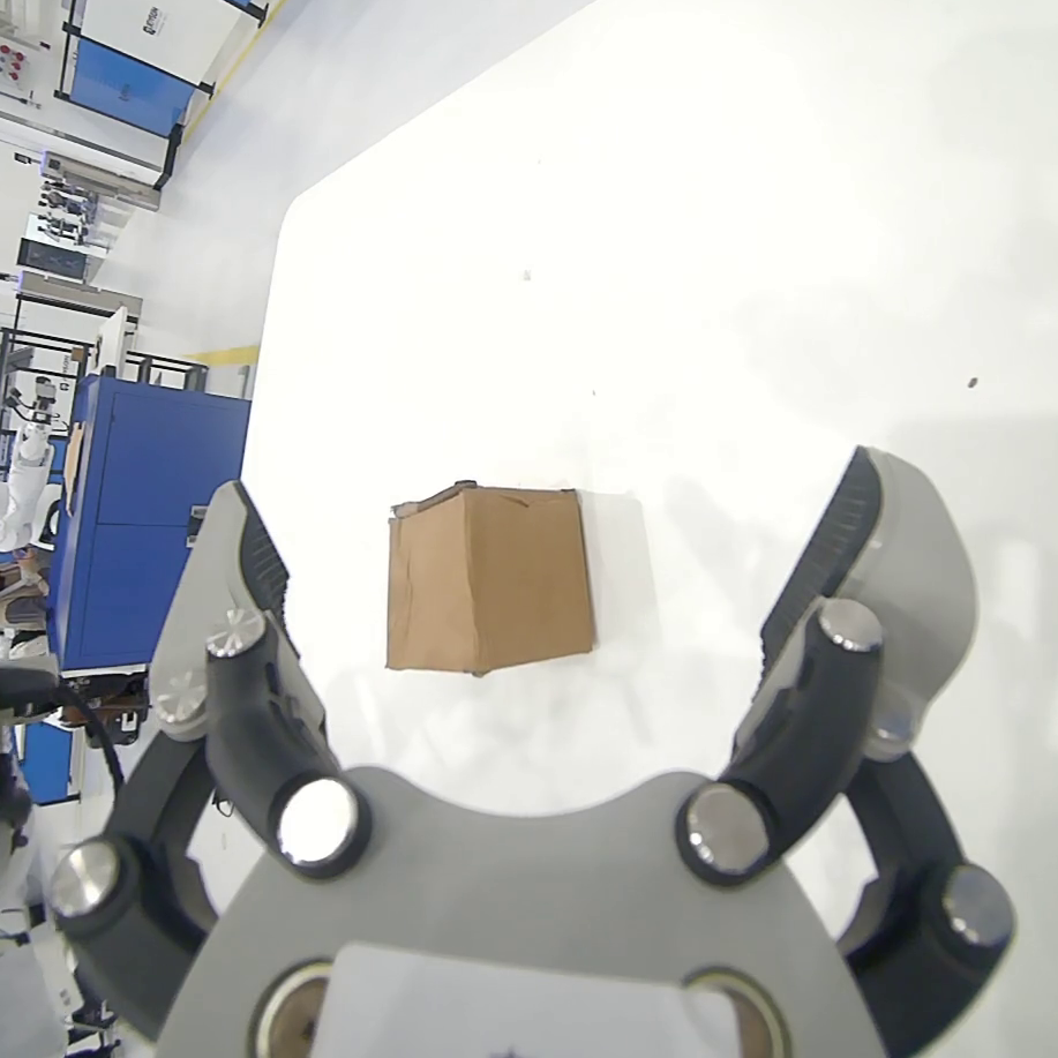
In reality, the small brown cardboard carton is eleven centimetres wide.
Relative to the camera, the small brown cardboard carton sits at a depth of twenty-six centimetres.
